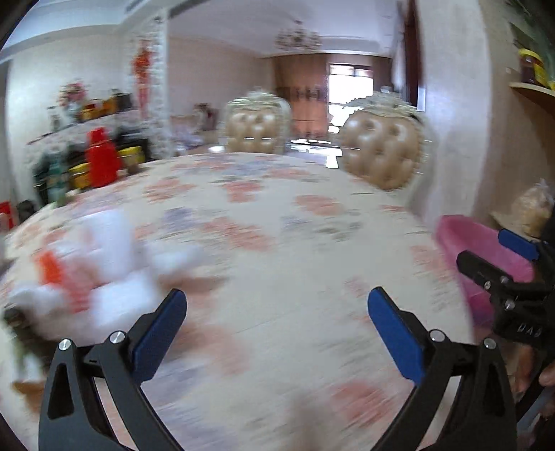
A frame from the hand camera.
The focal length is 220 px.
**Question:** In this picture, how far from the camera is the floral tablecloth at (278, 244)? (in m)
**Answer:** 0.33 m.

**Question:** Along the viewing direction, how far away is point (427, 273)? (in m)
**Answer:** 0.25 m.

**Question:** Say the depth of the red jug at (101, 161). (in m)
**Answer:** 0.63 m.

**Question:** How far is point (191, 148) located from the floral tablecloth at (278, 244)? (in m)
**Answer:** 2.94 m.

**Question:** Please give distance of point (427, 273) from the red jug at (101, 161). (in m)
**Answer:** 1.02 m.

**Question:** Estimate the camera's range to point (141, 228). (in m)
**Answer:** 0.38 m.

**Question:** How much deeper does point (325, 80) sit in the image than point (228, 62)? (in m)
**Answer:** 0.82 m.

